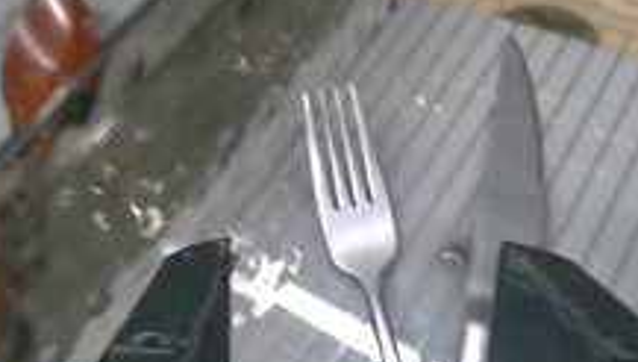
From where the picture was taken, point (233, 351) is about 19.7 centimetres away.
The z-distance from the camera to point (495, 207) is 21.6 centimetres.
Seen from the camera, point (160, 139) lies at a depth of 20.0 centimetres.
